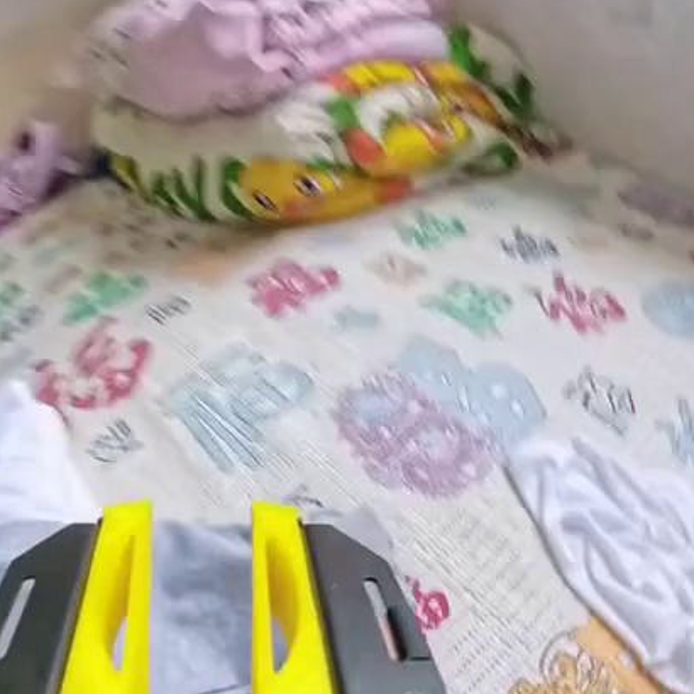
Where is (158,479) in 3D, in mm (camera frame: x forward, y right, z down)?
(487, -208, 142)

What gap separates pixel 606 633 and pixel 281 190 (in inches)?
30.95

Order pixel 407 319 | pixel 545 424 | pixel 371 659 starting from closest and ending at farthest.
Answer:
pixel 371 659 → pixel 545 424 → pixel 407 319

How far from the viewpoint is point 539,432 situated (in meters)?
0.505

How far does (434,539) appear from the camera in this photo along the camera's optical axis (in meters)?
0.412

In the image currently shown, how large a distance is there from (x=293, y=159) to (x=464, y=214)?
31.9 cm

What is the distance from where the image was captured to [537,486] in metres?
0.452

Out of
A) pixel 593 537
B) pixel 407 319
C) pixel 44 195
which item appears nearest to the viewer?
pixel 593 537

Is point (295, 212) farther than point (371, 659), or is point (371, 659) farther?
point (295, 212)

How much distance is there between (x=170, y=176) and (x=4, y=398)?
0.734 metres

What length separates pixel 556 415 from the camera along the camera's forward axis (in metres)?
0.524

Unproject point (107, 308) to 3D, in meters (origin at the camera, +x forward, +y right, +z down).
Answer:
(0.816, -0.425, -0.091)

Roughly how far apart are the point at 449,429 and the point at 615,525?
19.4cm

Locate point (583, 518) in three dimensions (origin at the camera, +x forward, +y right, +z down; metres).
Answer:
(0.421, 0.232, 0.140)

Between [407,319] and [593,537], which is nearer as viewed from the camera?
[593,537]

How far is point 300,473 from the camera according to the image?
479 millimetres

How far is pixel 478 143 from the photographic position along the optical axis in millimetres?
984

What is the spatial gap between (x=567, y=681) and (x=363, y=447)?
0.972 ft

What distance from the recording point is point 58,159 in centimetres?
157.4

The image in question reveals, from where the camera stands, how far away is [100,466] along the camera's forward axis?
0.515 meters

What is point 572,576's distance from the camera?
375 mm

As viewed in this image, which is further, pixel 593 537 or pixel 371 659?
pixel 593 537

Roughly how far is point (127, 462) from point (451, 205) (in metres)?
0.753
